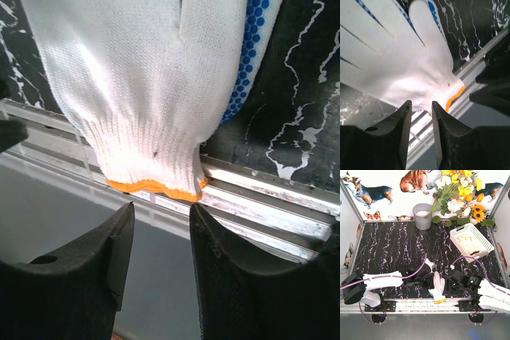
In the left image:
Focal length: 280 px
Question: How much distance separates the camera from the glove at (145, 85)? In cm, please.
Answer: 15.6 centimetres

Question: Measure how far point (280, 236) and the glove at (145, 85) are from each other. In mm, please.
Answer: 145 millimetres

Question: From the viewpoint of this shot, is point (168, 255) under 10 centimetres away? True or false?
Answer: false

